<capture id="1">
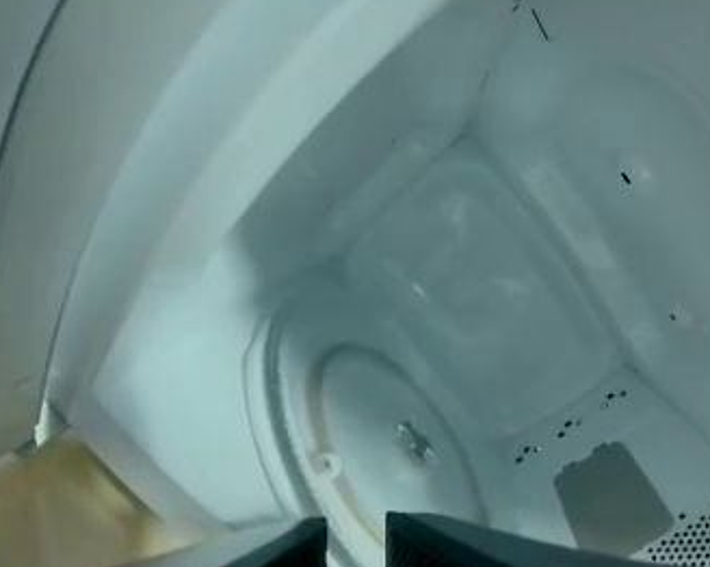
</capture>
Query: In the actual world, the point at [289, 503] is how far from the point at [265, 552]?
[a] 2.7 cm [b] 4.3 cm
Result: b
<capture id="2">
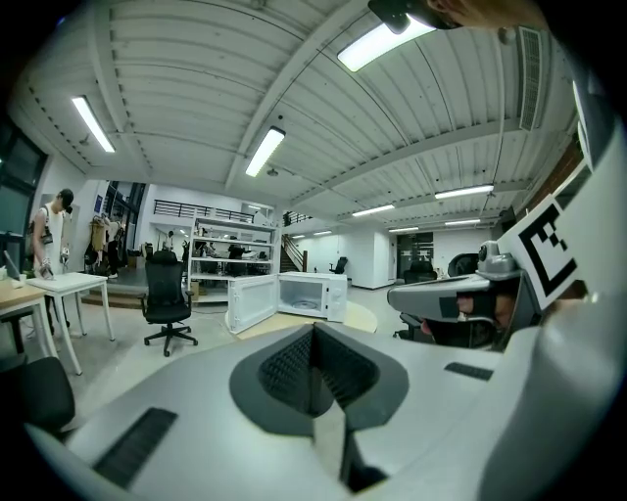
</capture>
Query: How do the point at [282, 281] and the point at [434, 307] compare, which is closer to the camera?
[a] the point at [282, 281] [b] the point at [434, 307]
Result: b
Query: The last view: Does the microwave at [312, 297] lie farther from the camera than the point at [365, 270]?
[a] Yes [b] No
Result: b
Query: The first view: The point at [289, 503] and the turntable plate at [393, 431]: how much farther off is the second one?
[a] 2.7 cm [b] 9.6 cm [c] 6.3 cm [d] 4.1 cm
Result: b
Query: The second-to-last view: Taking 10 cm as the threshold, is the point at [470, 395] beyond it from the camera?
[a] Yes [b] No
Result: a
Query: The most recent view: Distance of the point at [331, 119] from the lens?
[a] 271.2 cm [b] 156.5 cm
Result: b
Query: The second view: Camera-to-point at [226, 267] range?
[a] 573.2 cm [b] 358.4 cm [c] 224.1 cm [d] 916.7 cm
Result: b
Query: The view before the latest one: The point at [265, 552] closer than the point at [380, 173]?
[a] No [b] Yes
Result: b
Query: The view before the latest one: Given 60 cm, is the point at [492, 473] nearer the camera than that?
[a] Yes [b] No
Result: a
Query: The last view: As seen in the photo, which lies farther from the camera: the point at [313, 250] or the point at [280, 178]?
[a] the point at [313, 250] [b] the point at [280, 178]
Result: a
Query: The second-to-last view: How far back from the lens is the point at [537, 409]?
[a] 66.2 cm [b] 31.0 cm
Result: b
